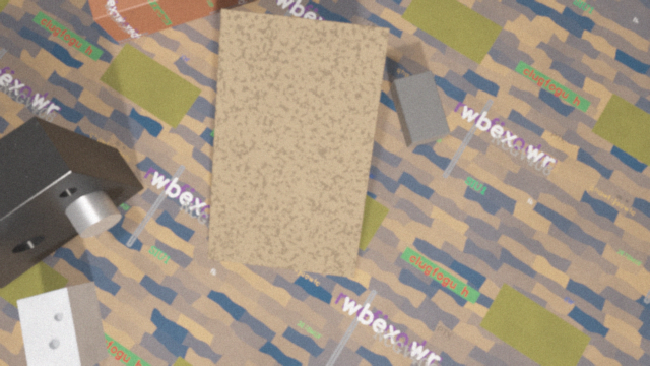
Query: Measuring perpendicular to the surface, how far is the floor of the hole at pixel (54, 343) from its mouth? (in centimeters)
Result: Approximately 0.5 centimeters
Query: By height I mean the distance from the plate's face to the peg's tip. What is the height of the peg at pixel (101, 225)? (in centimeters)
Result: Approximately 2.3 centimeters
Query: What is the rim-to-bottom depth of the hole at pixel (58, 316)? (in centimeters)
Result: Approximately 0.4 centimeters
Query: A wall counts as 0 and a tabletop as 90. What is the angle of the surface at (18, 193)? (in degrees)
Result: Approximately 90°
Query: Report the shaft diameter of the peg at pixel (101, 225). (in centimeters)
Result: Approximately 3.3 centimeters
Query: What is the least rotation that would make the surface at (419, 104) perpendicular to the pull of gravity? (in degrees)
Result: Approximately 0°
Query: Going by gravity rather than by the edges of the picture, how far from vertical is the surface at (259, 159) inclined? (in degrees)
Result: Approximately 71°
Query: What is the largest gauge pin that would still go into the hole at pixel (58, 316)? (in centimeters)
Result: Approximately 0.8 centimeters
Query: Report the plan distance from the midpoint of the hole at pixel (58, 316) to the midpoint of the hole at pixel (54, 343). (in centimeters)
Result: Approximately 2.1 centimeters
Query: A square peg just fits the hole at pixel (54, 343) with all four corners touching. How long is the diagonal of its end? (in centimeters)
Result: Approximately 0.9 centimeters
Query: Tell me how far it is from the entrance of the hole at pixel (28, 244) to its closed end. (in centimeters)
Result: Approximately 0.6 centimeters
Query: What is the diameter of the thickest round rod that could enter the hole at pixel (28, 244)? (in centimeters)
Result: Approximately 2.4 centimeters
